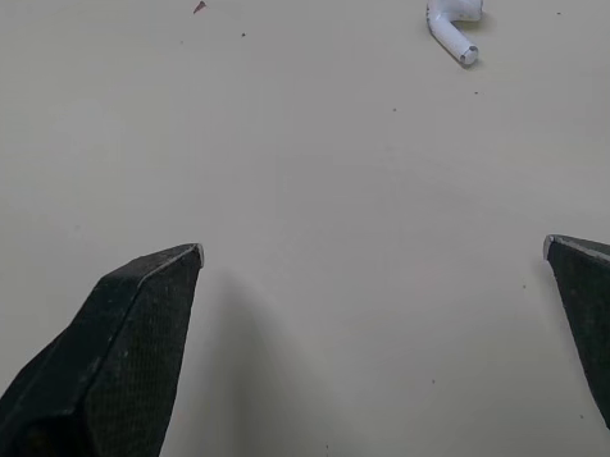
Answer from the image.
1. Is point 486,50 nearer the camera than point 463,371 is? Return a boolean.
false
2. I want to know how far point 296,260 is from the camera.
0.119m
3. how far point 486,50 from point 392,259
0.082m
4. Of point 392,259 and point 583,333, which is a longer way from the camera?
point 392,259
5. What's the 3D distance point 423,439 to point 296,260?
0.047m
